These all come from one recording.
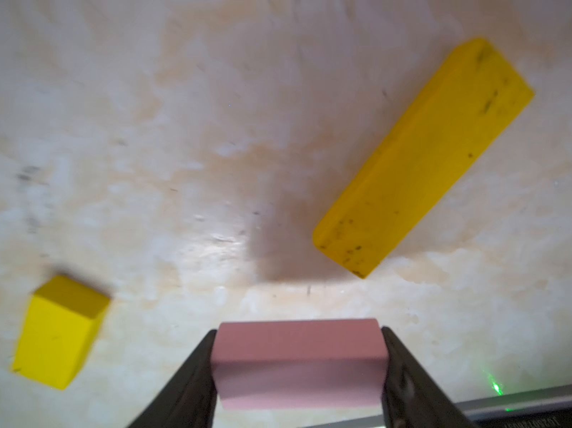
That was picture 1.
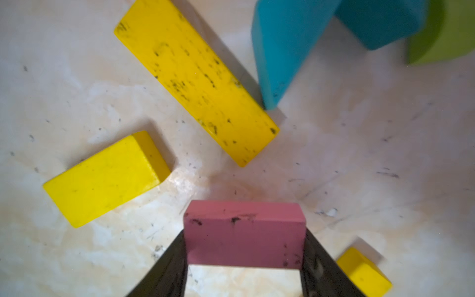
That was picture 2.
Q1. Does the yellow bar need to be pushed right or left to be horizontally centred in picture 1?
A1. left

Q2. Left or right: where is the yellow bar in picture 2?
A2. left

